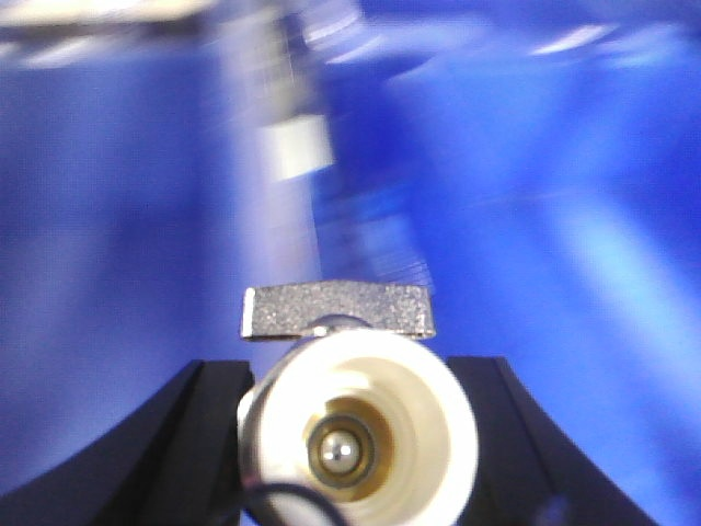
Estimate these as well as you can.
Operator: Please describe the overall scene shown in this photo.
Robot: The photo shows a white, round, hollow object with a metallic centre in the foreground, positioned between dark gripper parts. A flat, grey, speckled piece is visible just above it. The background is heavily blurred and mostly blue, with some pale streaks and patches.
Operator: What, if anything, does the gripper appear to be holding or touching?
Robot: The gripper appears to be holding a white, round, hollow object with a metallic centre.
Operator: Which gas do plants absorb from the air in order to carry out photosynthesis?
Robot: Plants absorb carbon dioxide from the air for photosynthesis.
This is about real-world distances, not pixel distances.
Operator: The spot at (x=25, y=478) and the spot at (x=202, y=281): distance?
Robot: Approximately 16.7cm.
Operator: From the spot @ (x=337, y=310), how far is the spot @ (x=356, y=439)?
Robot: Approximately 2.8cm.
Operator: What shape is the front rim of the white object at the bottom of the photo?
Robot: The front rim of the white object is round.
